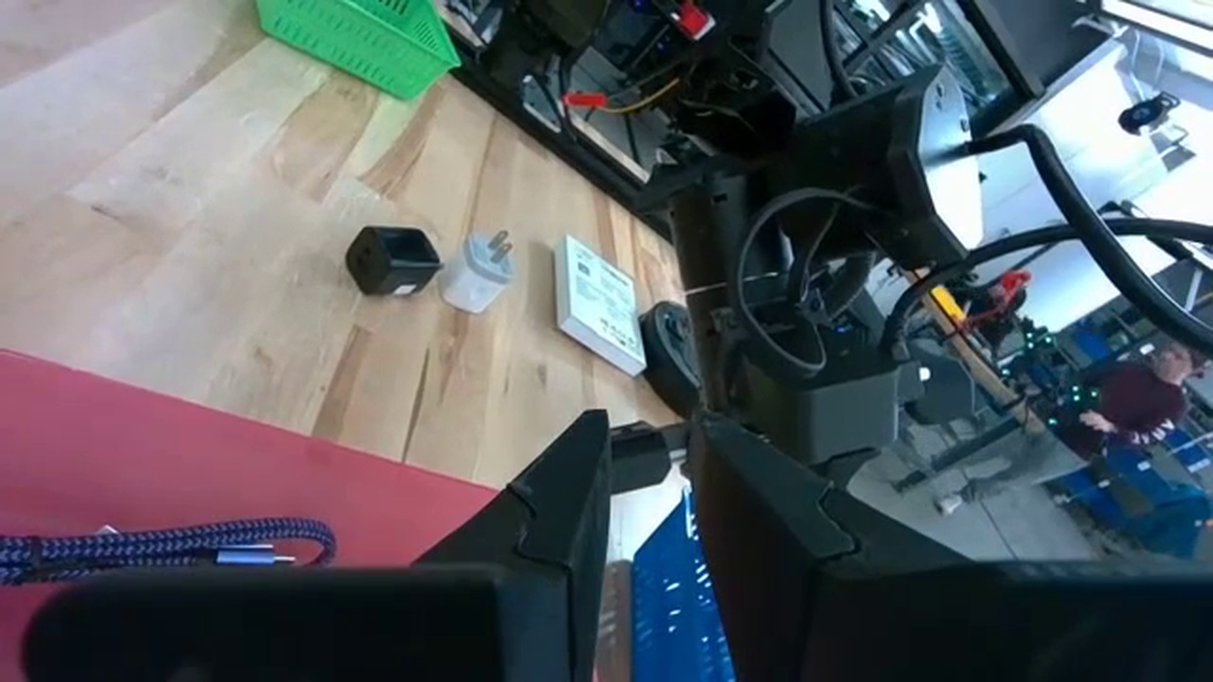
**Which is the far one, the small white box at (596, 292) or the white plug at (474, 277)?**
small white box

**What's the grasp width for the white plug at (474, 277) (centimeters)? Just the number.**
3.4

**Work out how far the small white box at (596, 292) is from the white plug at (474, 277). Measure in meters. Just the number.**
0.143

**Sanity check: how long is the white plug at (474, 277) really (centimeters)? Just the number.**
5.6

